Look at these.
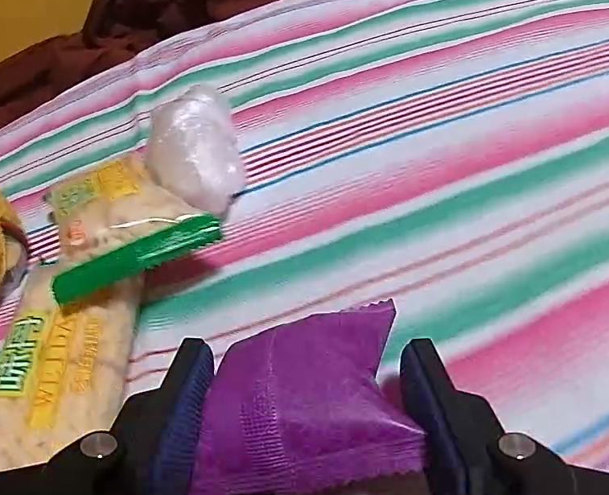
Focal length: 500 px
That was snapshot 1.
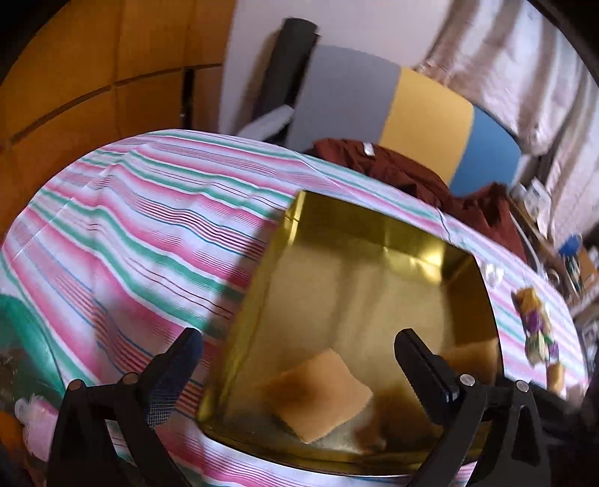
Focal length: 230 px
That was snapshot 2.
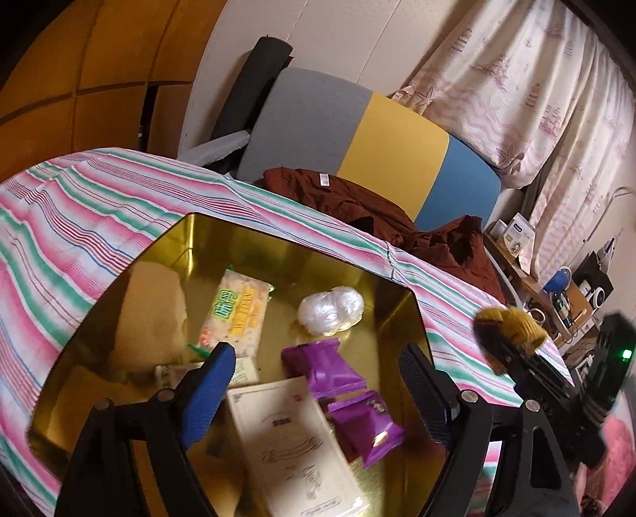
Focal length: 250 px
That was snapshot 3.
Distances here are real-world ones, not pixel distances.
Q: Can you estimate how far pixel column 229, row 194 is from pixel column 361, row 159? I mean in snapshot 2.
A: 25 in
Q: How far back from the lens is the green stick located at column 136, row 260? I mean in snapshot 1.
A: 6 in
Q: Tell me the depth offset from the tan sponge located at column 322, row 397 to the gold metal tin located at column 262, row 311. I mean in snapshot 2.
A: 3 in
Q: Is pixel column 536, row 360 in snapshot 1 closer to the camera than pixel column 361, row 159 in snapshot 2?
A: yes
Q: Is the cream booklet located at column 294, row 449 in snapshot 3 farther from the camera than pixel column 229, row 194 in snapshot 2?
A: no
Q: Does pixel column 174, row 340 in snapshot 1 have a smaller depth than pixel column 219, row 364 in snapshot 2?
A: no
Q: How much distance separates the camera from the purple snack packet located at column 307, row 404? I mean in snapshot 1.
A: 4 in
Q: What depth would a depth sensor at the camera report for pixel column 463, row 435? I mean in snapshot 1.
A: 3 in
